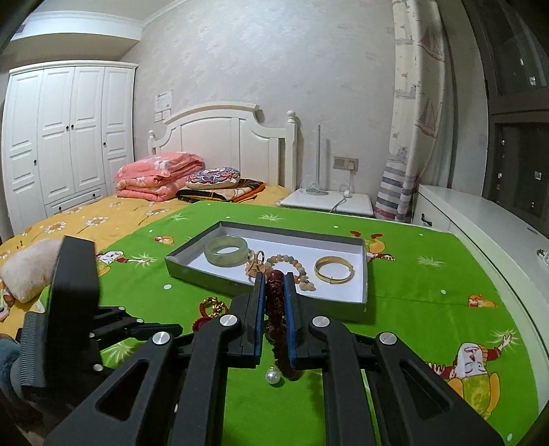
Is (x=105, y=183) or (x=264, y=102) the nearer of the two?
(x=264, y=102)

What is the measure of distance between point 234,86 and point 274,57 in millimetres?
396

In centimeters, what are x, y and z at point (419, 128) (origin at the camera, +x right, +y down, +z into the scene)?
(60.5, -39.7, 69.0)

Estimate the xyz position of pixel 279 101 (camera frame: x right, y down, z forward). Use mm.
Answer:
(33, -879, 1391)

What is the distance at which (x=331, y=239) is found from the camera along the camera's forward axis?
37.8 cm

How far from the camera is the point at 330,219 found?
537 mm

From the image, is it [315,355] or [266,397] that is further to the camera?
[266,397]

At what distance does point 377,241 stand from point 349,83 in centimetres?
127.6

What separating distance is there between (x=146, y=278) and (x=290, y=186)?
1.335 meters

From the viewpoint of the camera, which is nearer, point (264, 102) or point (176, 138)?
point (264, 102)

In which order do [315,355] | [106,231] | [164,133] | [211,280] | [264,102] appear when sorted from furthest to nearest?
[164,133]
[264,102]
[106,231]
[211,280]
[315,355]

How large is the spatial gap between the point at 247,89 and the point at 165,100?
0.957 metres

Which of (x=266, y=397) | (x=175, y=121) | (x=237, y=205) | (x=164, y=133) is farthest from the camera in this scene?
(x=164, y=133)

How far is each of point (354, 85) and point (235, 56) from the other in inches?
38.92

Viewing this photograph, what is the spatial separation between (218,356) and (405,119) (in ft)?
4.107

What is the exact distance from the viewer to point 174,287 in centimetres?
29.0

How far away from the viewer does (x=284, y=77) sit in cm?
131.2

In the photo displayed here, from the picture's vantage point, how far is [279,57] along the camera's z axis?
1266 millimetres

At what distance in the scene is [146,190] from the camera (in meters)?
1.389

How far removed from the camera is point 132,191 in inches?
57.35

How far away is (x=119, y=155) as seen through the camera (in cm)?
191.1

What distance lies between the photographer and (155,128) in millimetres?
1878

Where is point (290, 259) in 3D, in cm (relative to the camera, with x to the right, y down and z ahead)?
(2.6, 5.9, 34.8)
